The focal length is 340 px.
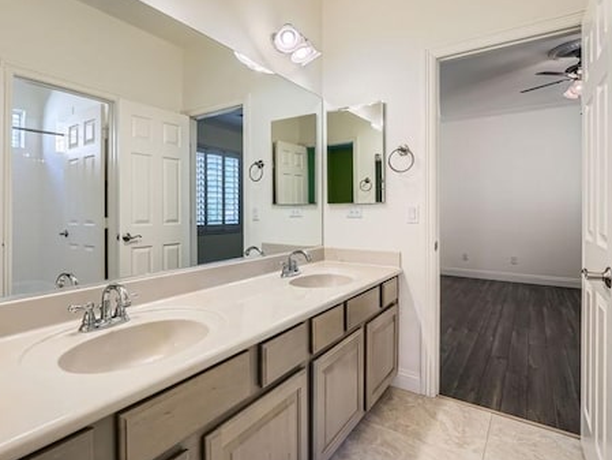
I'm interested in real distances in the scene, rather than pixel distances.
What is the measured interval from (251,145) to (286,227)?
0.56 metres

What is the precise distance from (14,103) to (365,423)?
2051mm

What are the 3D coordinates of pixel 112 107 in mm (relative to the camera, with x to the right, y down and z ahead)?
(-746, -473, 1241)

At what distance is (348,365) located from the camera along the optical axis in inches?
62.6

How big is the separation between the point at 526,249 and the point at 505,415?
12.3ft

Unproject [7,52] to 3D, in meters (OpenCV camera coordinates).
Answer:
(-0.89, -0.53, 0.94)

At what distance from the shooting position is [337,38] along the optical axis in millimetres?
2330

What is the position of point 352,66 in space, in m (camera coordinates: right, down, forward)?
(0.30, -1.11, 2.29)

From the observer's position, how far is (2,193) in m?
0.94

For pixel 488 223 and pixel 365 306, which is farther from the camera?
pixel 488 223

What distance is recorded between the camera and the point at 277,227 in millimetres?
2096

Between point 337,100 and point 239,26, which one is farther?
point 337,100

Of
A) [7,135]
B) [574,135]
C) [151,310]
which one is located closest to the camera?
[7,135]

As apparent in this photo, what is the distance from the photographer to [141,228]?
1.38 meters

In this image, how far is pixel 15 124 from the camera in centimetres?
97

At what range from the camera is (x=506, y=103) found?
4.68 m

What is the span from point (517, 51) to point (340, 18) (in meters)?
1.88

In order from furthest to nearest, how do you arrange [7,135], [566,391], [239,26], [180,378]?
[566,391] → [239,26] → [7,135] → [180,378]

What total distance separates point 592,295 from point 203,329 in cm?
154

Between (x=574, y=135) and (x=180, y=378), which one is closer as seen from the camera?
(x=180, y=378)

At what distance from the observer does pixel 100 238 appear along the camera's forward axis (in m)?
1.25

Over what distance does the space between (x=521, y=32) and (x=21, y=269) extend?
2.44 meters

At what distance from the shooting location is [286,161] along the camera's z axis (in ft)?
7.21
